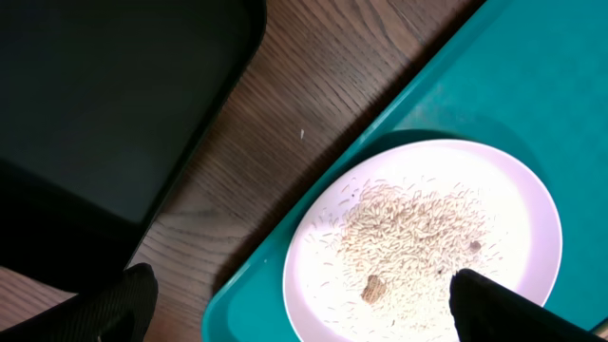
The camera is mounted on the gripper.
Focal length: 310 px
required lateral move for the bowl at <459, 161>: right
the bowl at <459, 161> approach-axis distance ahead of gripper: 103 mm
